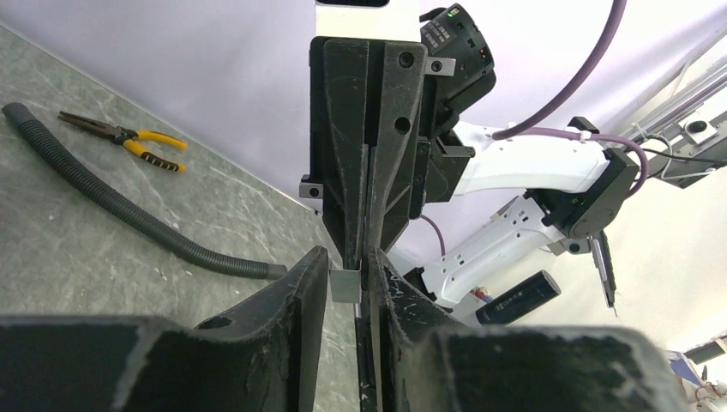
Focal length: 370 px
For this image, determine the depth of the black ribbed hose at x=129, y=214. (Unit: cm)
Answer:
43.3 cm
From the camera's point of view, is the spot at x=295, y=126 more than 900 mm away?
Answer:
no
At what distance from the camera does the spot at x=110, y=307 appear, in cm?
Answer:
37.7 cm
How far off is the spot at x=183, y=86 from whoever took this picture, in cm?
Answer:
63.5 cm
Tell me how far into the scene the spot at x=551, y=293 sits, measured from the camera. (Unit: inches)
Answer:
34.0 in
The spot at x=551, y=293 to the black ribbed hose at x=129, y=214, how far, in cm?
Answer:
86.1 cm
